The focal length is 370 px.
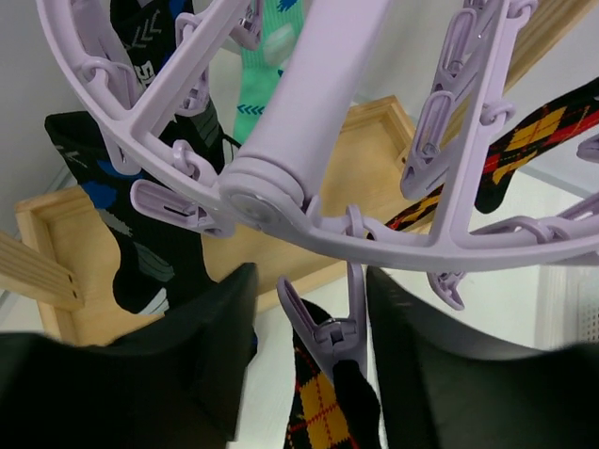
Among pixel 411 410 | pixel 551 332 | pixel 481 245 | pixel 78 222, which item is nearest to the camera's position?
pixel 411 410

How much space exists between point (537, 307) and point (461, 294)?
0.431 ft

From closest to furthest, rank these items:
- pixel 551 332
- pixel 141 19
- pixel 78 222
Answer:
1. pixel 141 19
2. pixel 78 222
3. pixel 551 332

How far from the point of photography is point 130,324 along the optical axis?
0.466 m

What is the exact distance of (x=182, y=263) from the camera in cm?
32.9

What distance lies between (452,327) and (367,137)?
1.904ft

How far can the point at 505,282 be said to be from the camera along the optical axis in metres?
0.581

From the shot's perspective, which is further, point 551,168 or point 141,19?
point 551,168

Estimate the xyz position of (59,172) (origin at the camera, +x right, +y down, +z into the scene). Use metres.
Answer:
(-0.362, -0.078, 0.556)

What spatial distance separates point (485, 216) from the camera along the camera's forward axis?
24.31 inches

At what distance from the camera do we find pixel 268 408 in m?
0.462

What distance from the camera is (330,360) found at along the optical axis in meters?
0.138

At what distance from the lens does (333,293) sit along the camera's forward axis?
0.529 m

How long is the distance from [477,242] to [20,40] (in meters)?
0.525

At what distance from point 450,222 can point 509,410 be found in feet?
0.264

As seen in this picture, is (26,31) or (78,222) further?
(78,222)

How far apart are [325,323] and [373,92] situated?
23.77 inches

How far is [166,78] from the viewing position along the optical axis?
131 mm

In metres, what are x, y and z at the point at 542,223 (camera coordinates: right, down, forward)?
(0.080, 0.000, 0.118)

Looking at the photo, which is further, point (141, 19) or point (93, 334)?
point (93, 334)

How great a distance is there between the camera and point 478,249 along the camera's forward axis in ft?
0.371

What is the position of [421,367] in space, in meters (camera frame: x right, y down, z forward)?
(0.022, 0.026, 0.065)

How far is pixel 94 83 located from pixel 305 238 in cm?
9.1
